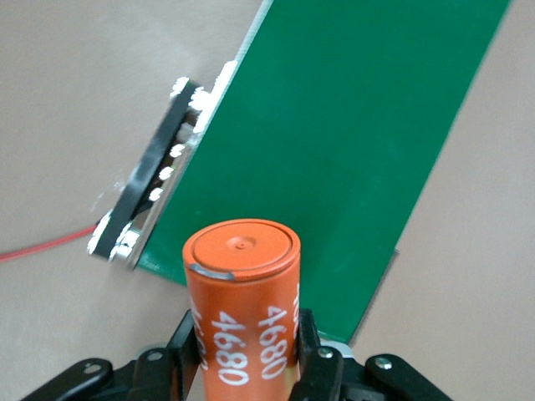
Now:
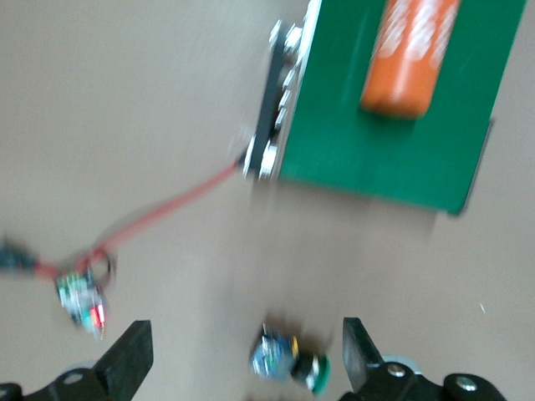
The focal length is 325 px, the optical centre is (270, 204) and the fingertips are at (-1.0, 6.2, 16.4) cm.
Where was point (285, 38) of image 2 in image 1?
[190, 98]
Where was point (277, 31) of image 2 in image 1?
[181, 89]
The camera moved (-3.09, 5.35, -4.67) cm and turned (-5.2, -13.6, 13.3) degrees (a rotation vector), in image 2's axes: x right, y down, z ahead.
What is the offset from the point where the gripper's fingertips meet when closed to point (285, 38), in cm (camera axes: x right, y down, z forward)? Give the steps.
Same point in image 1: (190, 98)
Lens distortion: small
With the camera's turn undone = (190, 98) rotated by (5.2, 13.6, -13.3) degrees = (242, 82)
Shift in y = 82 − 38 = 44 px
Pixels from centre = 82 − 204 = -122 px
Depth = (focal length × move down − pixels from centre × move ahead) ÷ shift = (325 × 5.35 − (-122) × (-4.67)) ÷ 44 = (1738.75 − 569.74) ÷ 44 = 1169.01 ÷ 44 = 26.6 cm
Right of the camera = (x − centre x) × depth ÷ focal length = (285 − 270) × 26.6 ÷ 325 = 1.2 cm
Down from the camera = (y − centre y) × depth ÷ focal length = (38 − 204) × 26.6 ÷ 325 = -13.6 cm
From the fingertips = (right, down, depth) − fingertips = (1.2, -13.6, 26.6) − (-1.0, 6.2, 16.4) = (2.2, -19.8, 10.2) cm
Between the fingers? no
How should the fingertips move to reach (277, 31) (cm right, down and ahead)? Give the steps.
Same point in image 1: (181, 89)
Lens distortion: small
With the camera's turn undone = (181, 89) rotated by (5.2, 13.6, -13.3) degrees = (231, 76)
Shift in x = 231 − 277 = -46 px
Pixels from centre = 231 − 270 = -39 px
Depth = (focal length × move right − pixels from centre × move ahead) ÷ shift = (325 × (-3.09) − (-39) × (-4.67)) ÷ (-46) = (-1004.25 − 182.13) ÷ (-46) = -1186.38 ÷ (-46) = 25.8 cm
Right of the camera = (x − centre x) × depth ÷ focal length = (277 − 270) × 25.8 ÷ 325 = 0.6 cm
Down from the camera = (y − centre y) × depth ÷ focal length = (31 − 204) × 25.8 ÷ 325 = -13.7 cm
From the fingertips = (right, down, depth) − fingertips = (0.6, -13.7, 25.8) − (-1.0, 6.2, 16.4) = (1.6, -19.9, 9.4) cm
Between the fingers? no
